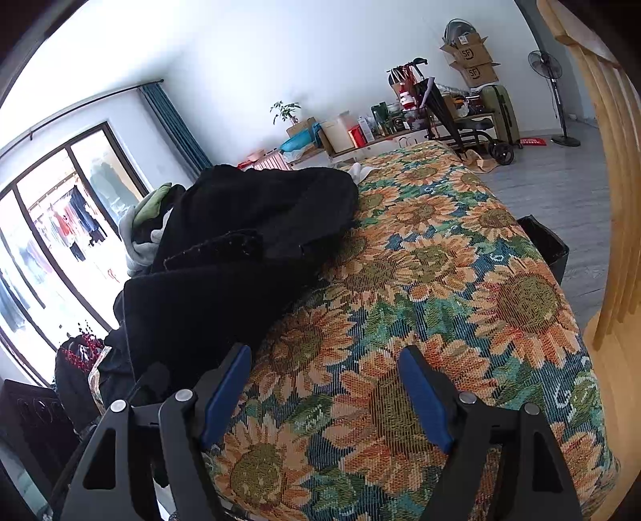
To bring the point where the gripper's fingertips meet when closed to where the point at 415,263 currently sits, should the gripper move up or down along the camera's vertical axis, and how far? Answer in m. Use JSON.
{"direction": "up", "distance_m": 0.049}

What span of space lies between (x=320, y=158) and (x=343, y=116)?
0.49 metres

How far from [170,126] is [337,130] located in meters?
2.08

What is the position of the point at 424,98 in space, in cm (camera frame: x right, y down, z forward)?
(69.9, -124.8, 124.9)

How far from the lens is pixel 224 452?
127 millimetres

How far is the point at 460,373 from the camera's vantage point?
0.329 feet

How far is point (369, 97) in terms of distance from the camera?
6.173 feet

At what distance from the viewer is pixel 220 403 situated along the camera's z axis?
0.247 ft

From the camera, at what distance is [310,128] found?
78.51 inches

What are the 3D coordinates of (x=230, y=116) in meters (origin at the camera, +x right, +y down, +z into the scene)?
(-1.060, -1.884, 2.252)

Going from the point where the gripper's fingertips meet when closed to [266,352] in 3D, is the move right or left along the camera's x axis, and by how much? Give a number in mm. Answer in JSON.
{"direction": "left", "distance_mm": 43}

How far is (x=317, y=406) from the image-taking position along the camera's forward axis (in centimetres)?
12.4

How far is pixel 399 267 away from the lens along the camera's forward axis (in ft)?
0.59

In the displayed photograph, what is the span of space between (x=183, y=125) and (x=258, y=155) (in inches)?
47.22

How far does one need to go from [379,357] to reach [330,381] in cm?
3.1

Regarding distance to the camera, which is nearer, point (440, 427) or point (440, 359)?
point (440, 427)

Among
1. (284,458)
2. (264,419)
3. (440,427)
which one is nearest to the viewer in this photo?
(440,427)

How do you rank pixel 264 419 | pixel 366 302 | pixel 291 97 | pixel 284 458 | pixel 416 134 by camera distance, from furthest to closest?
1. pixel 291 97
2. pixel 416 134
3. pixel 366 302
4. pixel 264 419
5. pixel 284 458

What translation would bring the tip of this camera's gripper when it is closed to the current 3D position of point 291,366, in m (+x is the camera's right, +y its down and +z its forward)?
(-0.021, 0.021, 0.025)

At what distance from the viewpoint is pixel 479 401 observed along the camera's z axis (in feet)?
0.22

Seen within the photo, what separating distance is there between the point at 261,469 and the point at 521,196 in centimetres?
170.9

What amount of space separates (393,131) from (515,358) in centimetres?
226.4

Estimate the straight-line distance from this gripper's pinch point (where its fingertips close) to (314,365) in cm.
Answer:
2.5

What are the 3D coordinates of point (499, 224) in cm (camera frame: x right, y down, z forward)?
(14.4, -4.5, 16.0)

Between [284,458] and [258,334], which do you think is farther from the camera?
[258,334]

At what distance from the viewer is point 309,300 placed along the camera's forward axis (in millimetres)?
199

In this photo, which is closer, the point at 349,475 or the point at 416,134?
the point at 349,475
